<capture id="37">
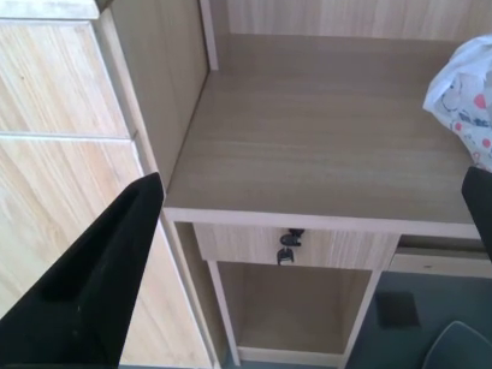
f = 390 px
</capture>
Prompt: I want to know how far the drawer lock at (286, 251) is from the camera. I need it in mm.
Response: 536 mm

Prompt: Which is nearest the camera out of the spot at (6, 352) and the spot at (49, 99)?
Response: the spot at (6, 352)

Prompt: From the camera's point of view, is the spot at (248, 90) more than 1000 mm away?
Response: no

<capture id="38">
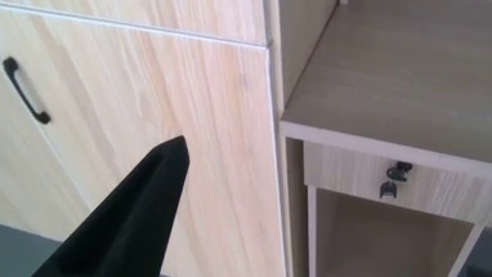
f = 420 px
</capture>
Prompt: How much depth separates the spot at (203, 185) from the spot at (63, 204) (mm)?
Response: 264 mm

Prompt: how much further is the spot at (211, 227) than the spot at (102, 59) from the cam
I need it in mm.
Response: 221 mm

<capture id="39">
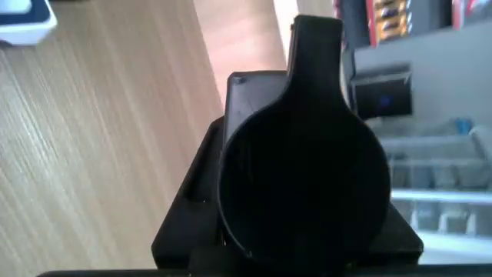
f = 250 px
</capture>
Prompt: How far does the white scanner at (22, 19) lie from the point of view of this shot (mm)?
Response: 261 mm

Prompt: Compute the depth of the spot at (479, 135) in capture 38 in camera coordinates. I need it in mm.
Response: 500 mm

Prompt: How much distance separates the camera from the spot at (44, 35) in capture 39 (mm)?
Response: 290 mm

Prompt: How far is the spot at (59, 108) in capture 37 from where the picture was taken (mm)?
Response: 405 mm

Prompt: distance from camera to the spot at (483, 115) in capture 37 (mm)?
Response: 585 mm

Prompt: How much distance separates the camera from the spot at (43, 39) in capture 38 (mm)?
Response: 613 mm

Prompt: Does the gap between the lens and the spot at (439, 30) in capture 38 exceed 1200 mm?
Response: no

